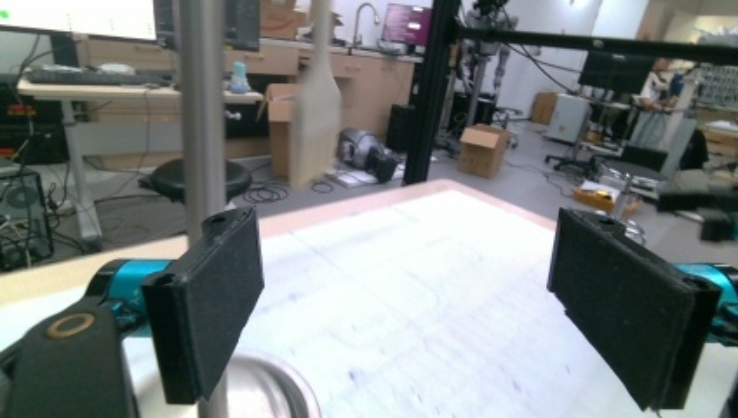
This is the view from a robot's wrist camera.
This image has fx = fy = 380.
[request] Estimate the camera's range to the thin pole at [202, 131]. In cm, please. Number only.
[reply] 17.6
